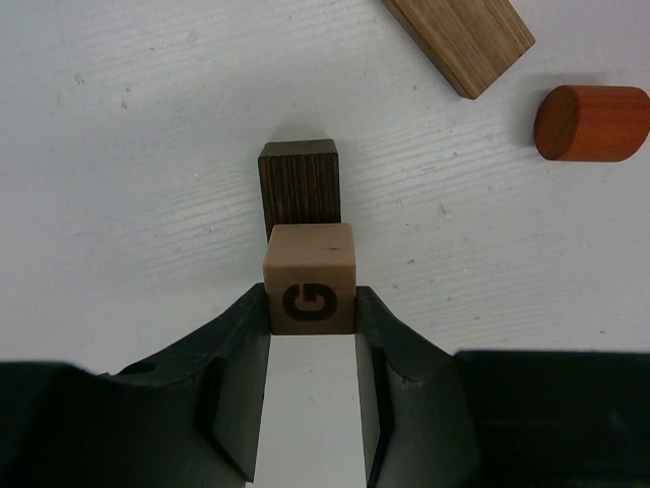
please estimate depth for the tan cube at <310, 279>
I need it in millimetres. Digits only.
130
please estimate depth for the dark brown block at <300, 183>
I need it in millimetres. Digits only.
147
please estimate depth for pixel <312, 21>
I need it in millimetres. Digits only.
152
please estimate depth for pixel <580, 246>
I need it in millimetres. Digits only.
198
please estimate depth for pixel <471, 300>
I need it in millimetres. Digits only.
208
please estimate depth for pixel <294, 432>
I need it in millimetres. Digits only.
241
